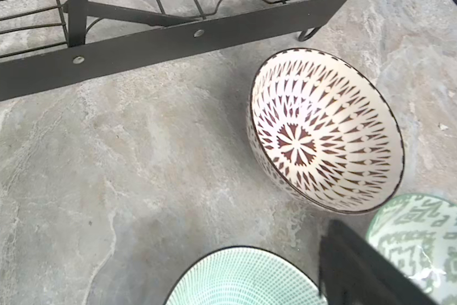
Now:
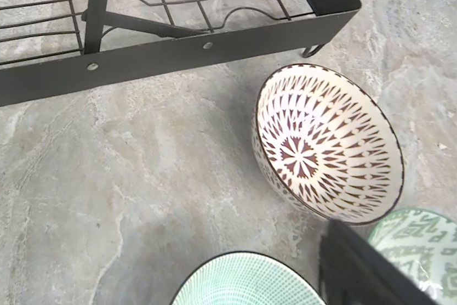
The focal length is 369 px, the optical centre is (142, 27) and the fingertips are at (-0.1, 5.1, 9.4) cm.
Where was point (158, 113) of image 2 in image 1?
[150, 104]
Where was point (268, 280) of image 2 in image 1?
[265, 274]
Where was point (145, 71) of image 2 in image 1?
[135, 62]
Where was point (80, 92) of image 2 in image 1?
[68, 86]
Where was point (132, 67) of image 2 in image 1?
[121, 59]
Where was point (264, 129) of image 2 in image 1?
[259, 117]
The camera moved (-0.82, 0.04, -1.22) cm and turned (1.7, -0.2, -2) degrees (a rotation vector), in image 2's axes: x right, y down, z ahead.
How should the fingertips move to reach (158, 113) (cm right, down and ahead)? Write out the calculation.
Match in image 1: (150, 104)
Lens distortion: small, but non-square pixels can throw off triangulation
Depth ≈ 32.4 cm
Right of the camera ≈ 1.4 cm
Down from the camera ≈ 7.0 cm
Offset = (right, down, depth) − fingertips = (1.4, 7.0, 32.4) − (-0.1, 5.1, 9.4) = (1.5, 1.9, 23.0) cm
Between the fingers? no
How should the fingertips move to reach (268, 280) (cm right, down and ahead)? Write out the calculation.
Match in image 1: (265, 274)
Lens distortion: small
Corrected for the turn = (265, 274) rotated by (-1.7, 0.2, 2) degrees = (260, 295)
Shift in y = 295 − 280 = 15 px
Pixels from centre = 295 − 27 = 268 px
Depth = (focal length × move down − pixels from centre × move ahead) ÷ shift = (369 × 0.04 − 268 × (-1.22)) ÷ 15 = (14.76 − (-326.96)) ÷ 15 = 341.72 ÷ 15 = 22.8 cm
Right of the camera ≈ 7.8 cm
Down from the camera ≈ 14.6 cm
Offset = (right, down, depth) − fingertips = (7.8, 14.6, 22.8) − (-0.1, 5.1, 9.4) = (7.9, 9.5, 13.4) cm
Between the fingers? no
